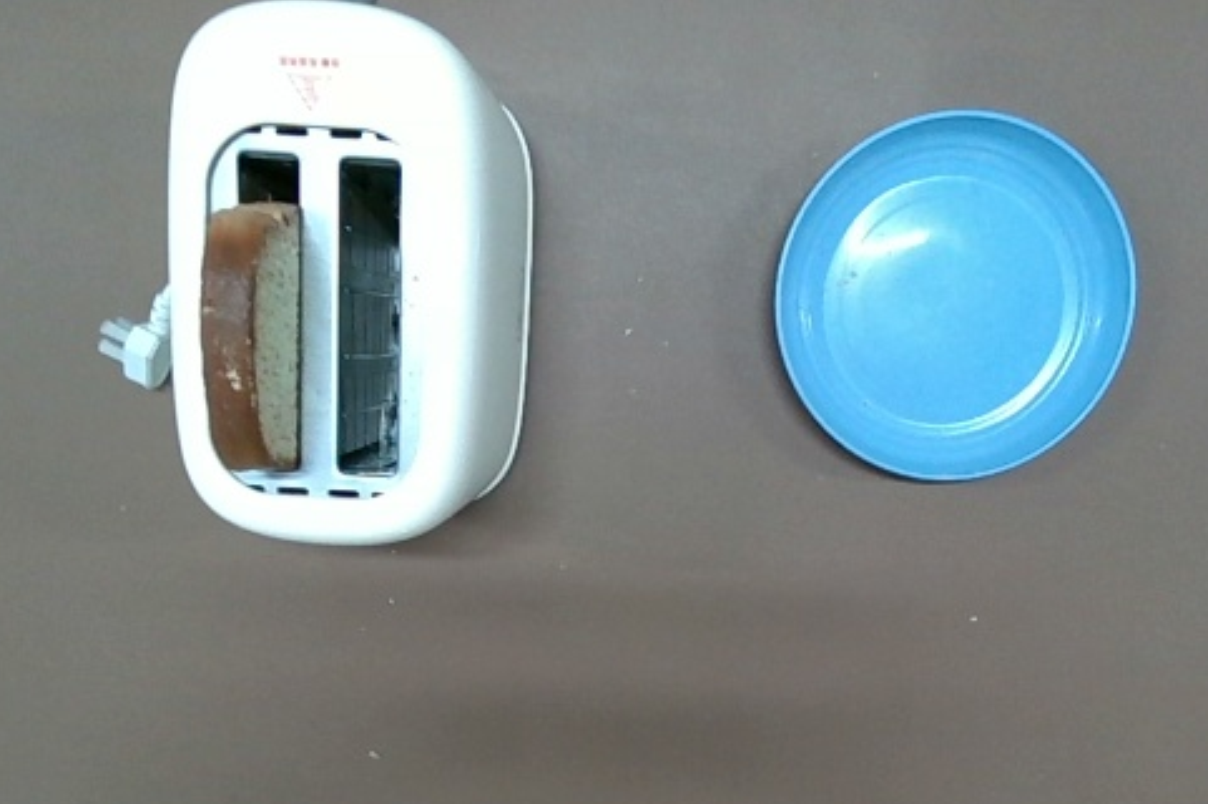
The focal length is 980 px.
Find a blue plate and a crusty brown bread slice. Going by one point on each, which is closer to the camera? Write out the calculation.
Blue plate: pixel (960, 257), depth ≈ 54.2 cm
Crusty brown bread slice: pixel (249, 249), depth ≈ 35.1 cm
Compare the depths: 35.1 < 54.2
Closer: crusty brown bread slice
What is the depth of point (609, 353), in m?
0.561
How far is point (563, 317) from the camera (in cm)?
55.8
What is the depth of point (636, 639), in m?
0.593
